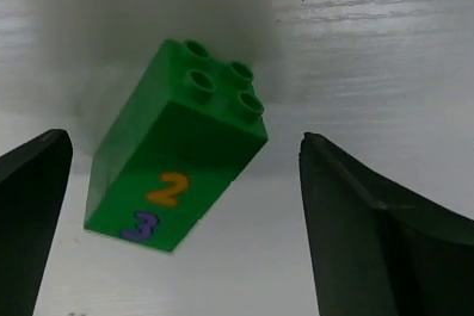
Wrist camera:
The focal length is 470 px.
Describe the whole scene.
A green toy block with round studs on one end lies on a pale, slightly shiny surface. An orange 2 and a purple 3 are marked on its side. Dark gripper fingers show at the left and right of the view.

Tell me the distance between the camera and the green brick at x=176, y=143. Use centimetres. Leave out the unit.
12.7

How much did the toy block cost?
Can't tell from the photo.

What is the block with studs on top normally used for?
It is a toy that is joined with other blocks to build things.

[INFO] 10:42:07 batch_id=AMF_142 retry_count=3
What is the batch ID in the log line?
AMF_142

